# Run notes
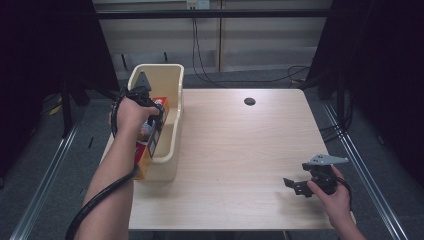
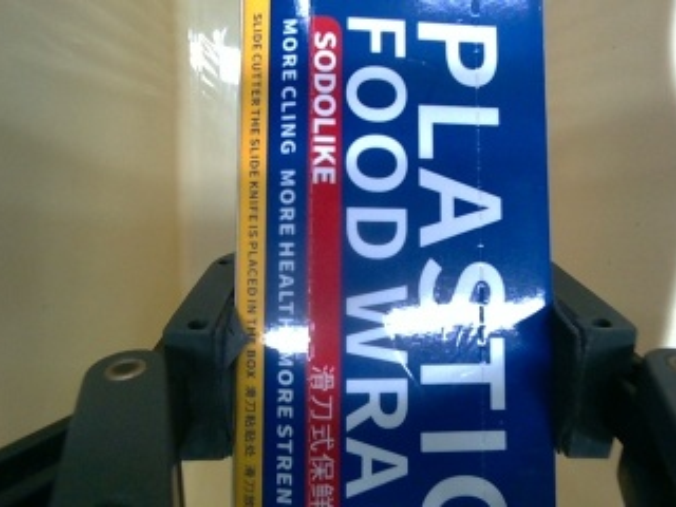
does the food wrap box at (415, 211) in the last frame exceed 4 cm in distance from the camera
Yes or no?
Yes.
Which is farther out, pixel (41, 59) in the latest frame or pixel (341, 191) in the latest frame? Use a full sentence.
Comparing how far pixel (41, 59) in the latest frame and pixel (341, 191) in the latest frame are from the camera, the farther is pixel (41, 59) in the latest frame.
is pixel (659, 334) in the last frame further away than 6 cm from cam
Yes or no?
Yes.
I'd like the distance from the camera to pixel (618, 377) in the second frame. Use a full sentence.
The camera sees pixel (618, 377) in the second frame at a depth of 7.0 cm.
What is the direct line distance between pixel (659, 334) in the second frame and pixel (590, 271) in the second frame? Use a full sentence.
The estimated distance from pixel (590, 271) in the second frame to pixel (659, 334) in the second frame is 2.7 cm.
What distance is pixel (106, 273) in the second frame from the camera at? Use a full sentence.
The depth at pixel (106, 273) in the second frame is 14.9 cm.
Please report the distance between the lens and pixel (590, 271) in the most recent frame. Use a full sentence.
The range from the camera to pixel (590, 271) in the most recent frame is 13.1 cm.
